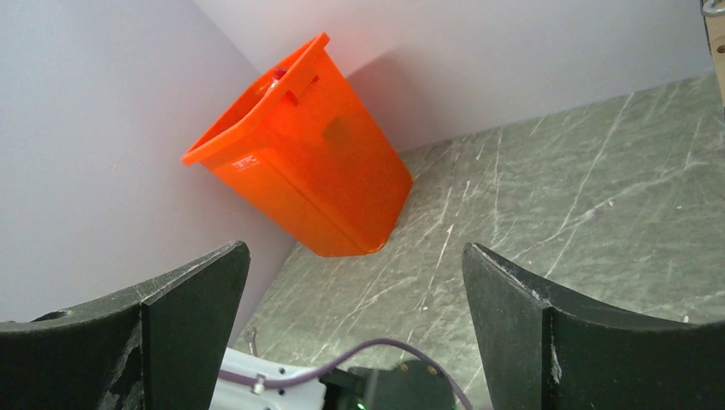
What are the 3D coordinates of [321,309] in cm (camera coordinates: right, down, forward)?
(-9.9, 22.1, 77.2)

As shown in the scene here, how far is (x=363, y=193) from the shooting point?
0.755m

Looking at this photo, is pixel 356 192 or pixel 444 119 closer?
pixel 356 192

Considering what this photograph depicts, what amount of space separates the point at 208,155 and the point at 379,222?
357 mm

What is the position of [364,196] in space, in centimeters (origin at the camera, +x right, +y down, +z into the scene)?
(-0.9, -1.3, 75.7)

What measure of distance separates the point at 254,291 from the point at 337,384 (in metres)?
0.686

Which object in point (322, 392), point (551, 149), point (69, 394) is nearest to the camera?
point (69, 394)

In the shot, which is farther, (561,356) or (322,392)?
(322,392)

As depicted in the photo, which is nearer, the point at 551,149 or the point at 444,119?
the point at 551,149

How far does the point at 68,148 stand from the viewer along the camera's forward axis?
72.2 centimetres

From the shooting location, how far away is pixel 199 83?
914mm

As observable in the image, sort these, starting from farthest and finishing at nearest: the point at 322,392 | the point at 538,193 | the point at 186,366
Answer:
the point at 538,193 → the point at 322,392 → the point at 186,366

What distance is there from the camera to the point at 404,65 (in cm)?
82.0

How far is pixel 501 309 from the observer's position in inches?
4.13

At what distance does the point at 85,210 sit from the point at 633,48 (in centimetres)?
103.9

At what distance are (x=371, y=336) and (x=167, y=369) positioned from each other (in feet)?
1.902

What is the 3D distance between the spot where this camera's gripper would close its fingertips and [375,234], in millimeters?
626

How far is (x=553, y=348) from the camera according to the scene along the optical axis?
0.076m

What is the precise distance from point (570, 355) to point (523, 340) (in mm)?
21

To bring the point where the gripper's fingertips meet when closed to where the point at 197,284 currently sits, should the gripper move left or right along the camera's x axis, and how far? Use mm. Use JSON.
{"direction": "left", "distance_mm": 44}

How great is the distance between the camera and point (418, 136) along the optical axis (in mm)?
965

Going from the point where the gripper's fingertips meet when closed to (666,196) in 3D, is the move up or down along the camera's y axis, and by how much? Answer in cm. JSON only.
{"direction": "up", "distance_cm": 2.8}

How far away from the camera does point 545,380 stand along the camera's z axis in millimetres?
79

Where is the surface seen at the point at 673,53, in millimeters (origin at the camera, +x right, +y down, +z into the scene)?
(476, -235, 574)

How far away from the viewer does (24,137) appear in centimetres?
67.8

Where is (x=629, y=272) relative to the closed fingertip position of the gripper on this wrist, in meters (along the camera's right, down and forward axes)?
(0.322, 0.065, 0.297)

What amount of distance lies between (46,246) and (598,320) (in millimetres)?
896
